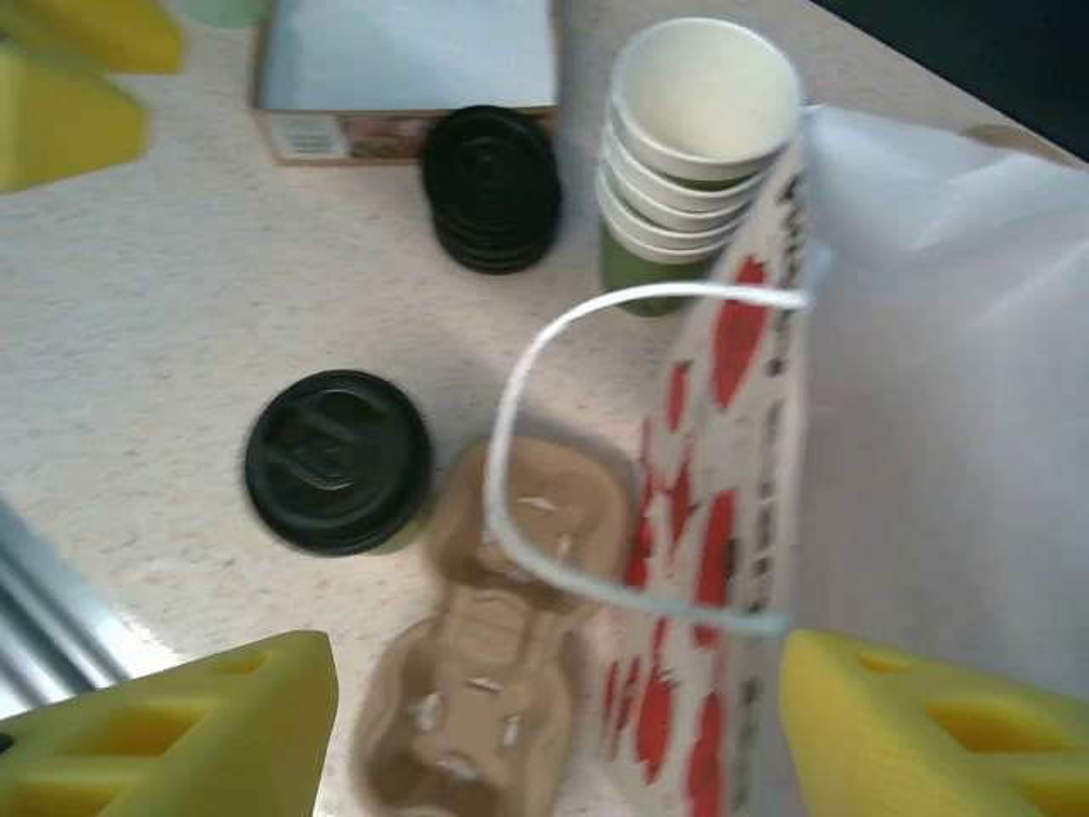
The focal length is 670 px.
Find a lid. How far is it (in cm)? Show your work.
Pixel: (337, 451)
Edges: (244, 462), (431, 462)
Apparent size = 431 − 244 = 187 px
Physical size ≈ 8.2 cm
Depth = focal length × physical size / apparent size = 670 × 8.2 / 187 = 29.4 cm
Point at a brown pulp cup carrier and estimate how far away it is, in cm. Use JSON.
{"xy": [463, 732], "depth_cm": 37.0}
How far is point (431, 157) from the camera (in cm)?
41.7
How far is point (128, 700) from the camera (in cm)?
7.1
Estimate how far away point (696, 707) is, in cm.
20.5
